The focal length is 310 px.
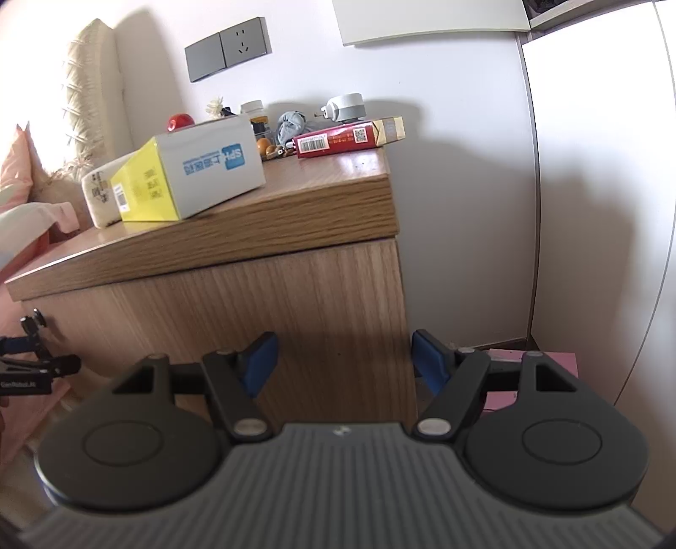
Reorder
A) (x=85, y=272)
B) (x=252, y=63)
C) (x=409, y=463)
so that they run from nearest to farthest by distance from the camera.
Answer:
1. (x=409, y=463)
2. (x=85, y=272)
3. (x=252, y=63)

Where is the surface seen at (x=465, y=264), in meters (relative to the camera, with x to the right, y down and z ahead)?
(0.259, 0.005, 0.630)

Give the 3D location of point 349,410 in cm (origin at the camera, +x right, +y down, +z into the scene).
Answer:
(0.4, 9.4, 18.5)

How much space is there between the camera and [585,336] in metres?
0.41

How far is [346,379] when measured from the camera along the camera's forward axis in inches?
6.83

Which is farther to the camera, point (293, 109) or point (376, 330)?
point (293, 109)

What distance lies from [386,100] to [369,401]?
1.657 ft

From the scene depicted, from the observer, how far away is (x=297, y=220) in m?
0.13

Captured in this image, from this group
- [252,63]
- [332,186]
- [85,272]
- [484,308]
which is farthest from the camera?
[484,308]

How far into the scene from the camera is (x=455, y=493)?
0.04 metres

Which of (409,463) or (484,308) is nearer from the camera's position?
(409,463)

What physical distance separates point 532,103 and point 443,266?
38.7 cm

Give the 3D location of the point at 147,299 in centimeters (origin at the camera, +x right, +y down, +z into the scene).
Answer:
(-12.1, 2.3, 16.7)

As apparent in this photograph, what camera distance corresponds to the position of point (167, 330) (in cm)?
17.7

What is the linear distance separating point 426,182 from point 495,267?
0.805 ft

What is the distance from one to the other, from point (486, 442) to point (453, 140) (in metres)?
0.57

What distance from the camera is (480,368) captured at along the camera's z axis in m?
0.08

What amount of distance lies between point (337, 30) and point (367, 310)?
1.771 feet

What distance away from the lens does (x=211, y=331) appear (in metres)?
0.17

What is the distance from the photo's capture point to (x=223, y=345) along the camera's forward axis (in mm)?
174

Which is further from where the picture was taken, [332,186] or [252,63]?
[252,63]

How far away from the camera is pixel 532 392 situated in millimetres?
62
